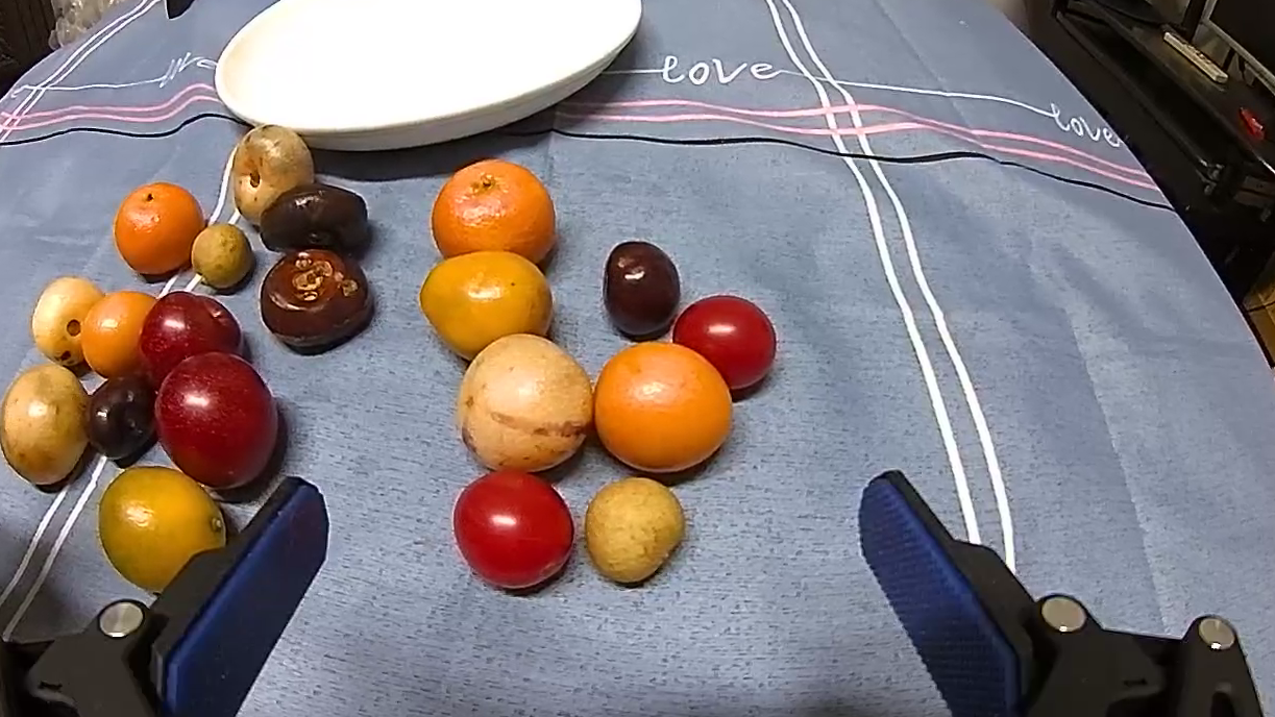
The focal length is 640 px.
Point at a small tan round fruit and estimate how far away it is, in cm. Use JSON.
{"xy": [526, 400], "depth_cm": 16.7}
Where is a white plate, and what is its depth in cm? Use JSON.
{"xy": [398, 52], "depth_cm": 36.8}
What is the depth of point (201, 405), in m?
0.16
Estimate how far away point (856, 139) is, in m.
0.30
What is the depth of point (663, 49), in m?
0.36
